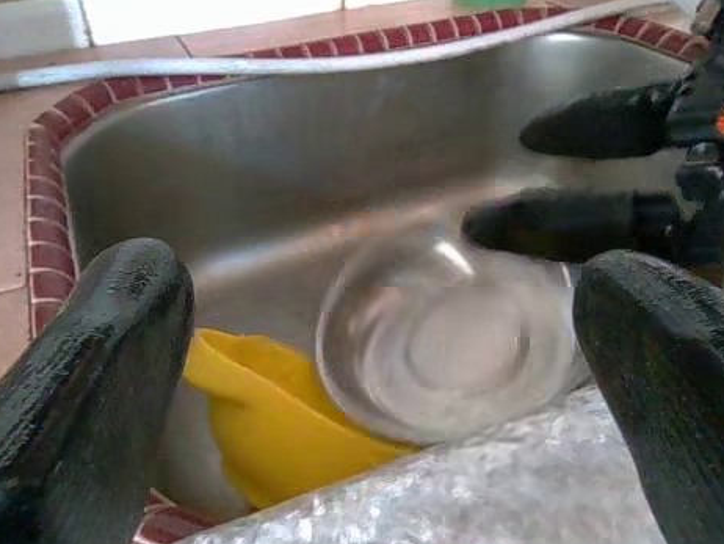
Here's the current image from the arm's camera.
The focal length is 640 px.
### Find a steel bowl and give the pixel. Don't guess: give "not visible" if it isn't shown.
(447, 340)

